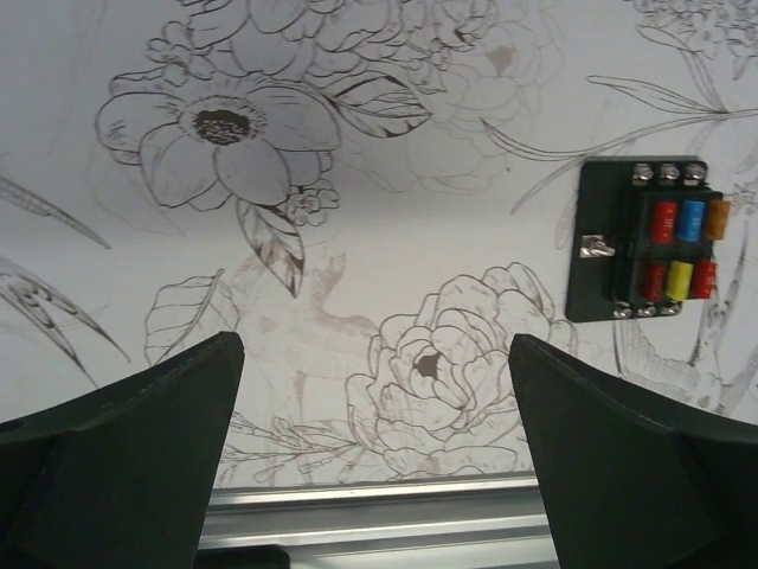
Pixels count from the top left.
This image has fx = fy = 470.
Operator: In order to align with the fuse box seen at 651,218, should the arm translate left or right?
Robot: Right
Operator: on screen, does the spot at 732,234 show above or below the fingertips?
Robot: Above
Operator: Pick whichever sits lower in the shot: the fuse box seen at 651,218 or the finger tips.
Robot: The finger tips
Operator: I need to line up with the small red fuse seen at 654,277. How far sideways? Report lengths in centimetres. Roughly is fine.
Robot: 14 centimetres right
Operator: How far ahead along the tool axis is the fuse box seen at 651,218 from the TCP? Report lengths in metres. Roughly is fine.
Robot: 0.09 metres
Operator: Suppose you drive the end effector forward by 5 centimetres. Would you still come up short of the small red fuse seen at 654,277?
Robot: Yes
